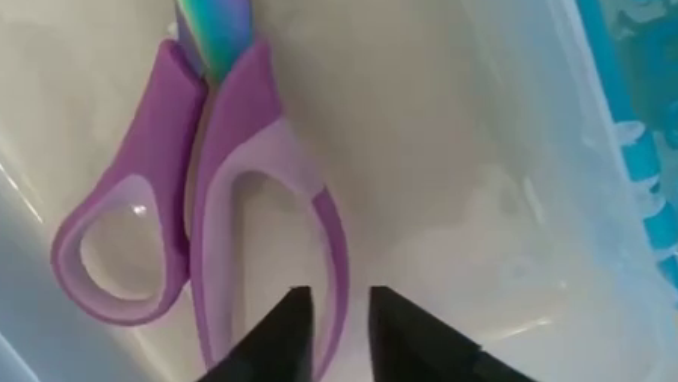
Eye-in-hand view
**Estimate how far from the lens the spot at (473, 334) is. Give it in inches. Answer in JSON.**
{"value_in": 5.3}

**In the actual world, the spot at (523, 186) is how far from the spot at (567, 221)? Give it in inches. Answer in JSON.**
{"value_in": 0.6}

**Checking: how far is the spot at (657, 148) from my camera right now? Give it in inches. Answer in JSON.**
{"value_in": 4.5}

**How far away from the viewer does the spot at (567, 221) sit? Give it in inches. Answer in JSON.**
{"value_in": 4.9}

